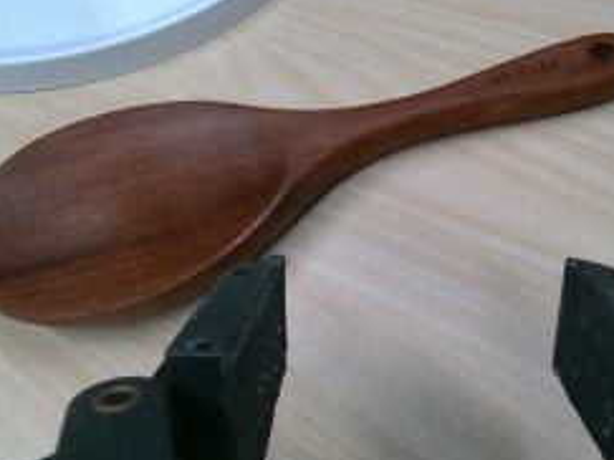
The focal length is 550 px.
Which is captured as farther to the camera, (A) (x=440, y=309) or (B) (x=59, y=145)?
(B) (x=59, y=145)

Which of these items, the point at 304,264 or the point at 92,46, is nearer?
the point at 304,264

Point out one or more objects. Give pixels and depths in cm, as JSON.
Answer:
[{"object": "wooden spoon", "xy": [213, 190], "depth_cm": 16.1}]

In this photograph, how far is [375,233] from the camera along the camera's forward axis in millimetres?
156

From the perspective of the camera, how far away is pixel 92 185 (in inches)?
6.59

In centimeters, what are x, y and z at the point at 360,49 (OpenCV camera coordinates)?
(2.1, -6.7, 20.8)

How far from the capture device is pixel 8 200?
6.60 inches

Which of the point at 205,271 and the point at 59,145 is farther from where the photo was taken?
the point at 59,145

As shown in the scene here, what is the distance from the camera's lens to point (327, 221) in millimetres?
162

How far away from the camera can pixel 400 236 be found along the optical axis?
0.155 metres

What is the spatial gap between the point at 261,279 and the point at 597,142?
12.9cm

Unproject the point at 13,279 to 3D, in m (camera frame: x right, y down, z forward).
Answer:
(-0.075, 0.013, 0.150)

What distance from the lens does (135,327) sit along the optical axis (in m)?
0.149

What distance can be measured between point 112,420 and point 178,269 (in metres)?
0.085

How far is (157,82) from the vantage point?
0.692 feet

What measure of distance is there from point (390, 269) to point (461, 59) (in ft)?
0.305

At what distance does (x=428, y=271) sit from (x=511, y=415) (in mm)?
43

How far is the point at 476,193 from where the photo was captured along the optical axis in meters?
0.160
